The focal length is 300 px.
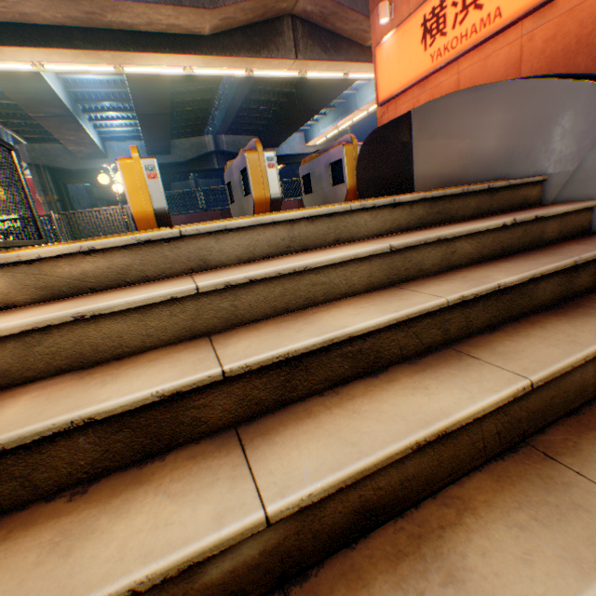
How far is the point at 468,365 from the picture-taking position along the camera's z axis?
1.23 m

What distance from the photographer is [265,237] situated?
5.67 feet

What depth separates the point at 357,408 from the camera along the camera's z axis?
1073mm

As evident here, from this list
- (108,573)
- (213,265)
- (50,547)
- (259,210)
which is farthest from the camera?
(259,210)

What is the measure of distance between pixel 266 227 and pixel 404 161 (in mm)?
3041

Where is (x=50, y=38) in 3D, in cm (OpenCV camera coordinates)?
(-780, -819, 941)

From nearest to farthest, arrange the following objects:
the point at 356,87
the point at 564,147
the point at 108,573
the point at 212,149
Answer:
the point at 108,573 → the point at 564,147 → the point at 356,87 → the point at 212,149

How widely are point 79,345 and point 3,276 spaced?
549mm

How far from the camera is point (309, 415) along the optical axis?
107 centimetres

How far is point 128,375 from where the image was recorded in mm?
1054

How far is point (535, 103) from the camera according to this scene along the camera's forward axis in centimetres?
249

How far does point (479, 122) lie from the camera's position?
2.94 metres

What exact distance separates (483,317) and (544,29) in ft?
25.3

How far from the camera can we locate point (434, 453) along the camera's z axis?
980 millimetres

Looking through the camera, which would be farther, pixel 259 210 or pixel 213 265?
pixel 259 210

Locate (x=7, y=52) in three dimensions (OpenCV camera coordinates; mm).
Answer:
(-9065, -7668, 9312)

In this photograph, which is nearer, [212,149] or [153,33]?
[153,33]

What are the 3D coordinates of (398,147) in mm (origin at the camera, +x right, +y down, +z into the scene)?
(1331, -2000, 3963)

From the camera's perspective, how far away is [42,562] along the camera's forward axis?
0.70 metres

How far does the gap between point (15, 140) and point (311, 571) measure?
4967 cm

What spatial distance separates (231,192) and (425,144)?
3891 mm

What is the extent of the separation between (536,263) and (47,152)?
35142 millimetres

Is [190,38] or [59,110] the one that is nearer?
[190,38]
